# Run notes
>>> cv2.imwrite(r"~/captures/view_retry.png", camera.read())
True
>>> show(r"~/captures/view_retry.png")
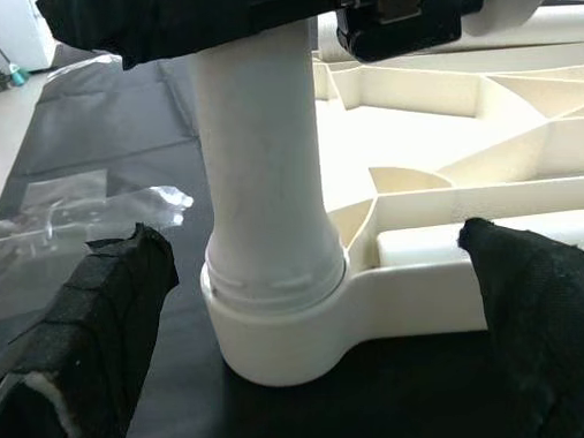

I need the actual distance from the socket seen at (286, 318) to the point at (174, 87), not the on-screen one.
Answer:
Approximately 0.414 m.
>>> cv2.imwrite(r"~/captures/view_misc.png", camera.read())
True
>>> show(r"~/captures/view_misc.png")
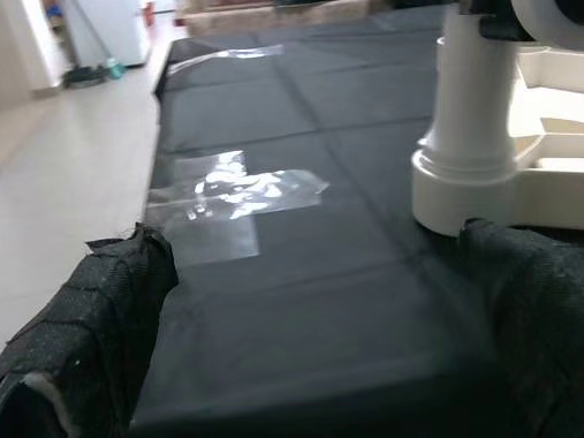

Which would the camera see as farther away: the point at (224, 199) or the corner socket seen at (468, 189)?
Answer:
The point at (224, 199).
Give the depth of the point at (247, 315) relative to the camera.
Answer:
Approximately 0.223 m.
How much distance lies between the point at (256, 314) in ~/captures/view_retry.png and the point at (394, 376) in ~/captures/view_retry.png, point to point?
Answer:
Approximately 0.061 m.
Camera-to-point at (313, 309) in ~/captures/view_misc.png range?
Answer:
Approximately 0.224 m.
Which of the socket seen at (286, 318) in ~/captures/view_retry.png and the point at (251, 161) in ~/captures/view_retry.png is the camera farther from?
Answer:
The socket seen at (286, 318) in ~/captures/view_retry.png.
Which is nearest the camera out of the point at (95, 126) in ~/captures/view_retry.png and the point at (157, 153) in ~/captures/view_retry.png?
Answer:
The point at (157, 153) in ~/captures/view_retry.png.
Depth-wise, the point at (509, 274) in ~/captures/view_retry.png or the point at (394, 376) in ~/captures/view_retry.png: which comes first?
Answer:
The point at (509, 274) in ~/captures/view_retry.png.
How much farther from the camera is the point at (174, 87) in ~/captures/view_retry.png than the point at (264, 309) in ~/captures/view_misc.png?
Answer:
0.285 m.
